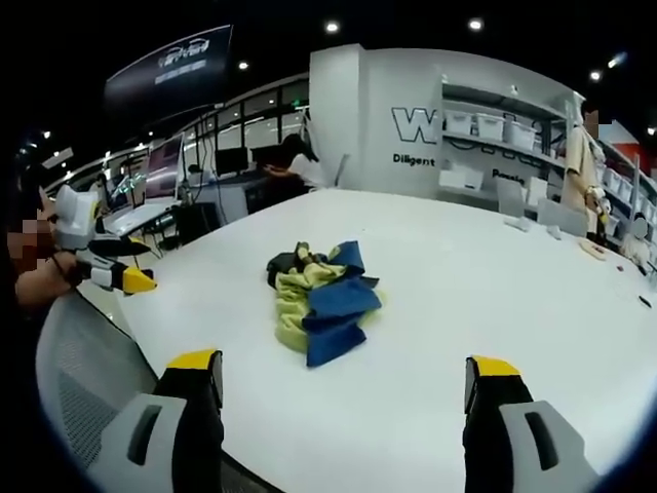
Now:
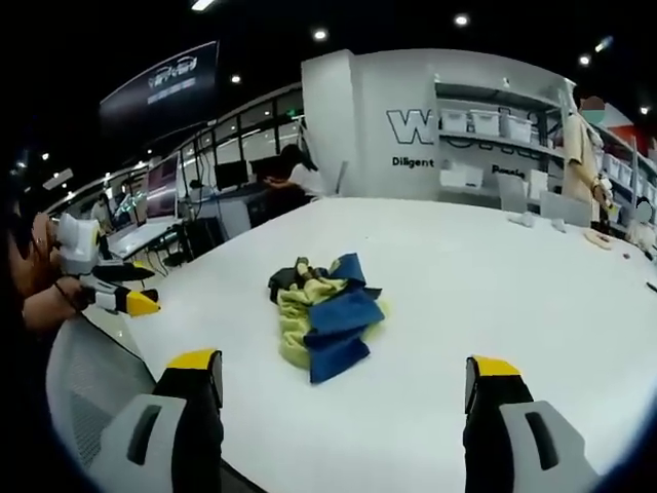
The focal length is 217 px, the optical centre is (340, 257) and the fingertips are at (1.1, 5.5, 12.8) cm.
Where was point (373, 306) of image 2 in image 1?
[371, 293]
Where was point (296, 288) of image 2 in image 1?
[295, 271]
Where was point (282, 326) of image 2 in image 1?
[280, 309]
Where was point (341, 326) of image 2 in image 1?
[339, 311]
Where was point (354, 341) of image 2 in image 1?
[351, 326]
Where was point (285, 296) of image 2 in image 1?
[284, 279]
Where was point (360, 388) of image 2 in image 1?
[357, 374]
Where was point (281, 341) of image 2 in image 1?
[278, 324]
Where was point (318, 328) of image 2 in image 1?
[317, 311]
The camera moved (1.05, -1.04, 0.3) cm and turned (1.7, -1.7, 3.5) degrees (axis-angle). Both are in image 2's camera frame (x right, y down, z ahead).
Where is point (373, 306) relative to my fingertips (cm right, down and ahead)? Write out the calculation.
In image 1: (371, 293)
Lens distortion: small
With the camera's turn undone = (371, 293) rotated by (-1.7, 1.7, -3.5) degrees = (380, 298)
Disparity in y = 298 − 306 = -8 px, too small to triangulate
Depth ≈ 31.2 cm
Right of the camera ≈ 4.9 cm
Down from the camera ≈ 7.2 cm
Offset = (right, down, depth) − fingertips = (4.9, 7.2, 31.2) − (1.1, 5.5, 12.8) = (3.8, 1.7, 18.4) cm
Between the fingers? no
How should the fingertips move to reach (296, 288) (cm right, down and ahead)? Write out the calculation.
In image 1: (295, 271)
Lens distortion: small
With the camera's turn undone = (295, 271) rotated by (-1.7, 1.7, -3.5) degrees = (303, 280)
Disparity in y = 280 − 288 = -8 px, too small to triangulate
Depth ≈ 32.5 cm
Right of the camera ≈ -6.8 cm
Down from the camera ≈ 4.7 cm
Offset = (right, down, depth) − fingertips = (-6.8, 4.7, 32.5) − (1.1, 5.5, 12.8) = (-7.9, -0.8, 19.7) cm
Between the fingers? no
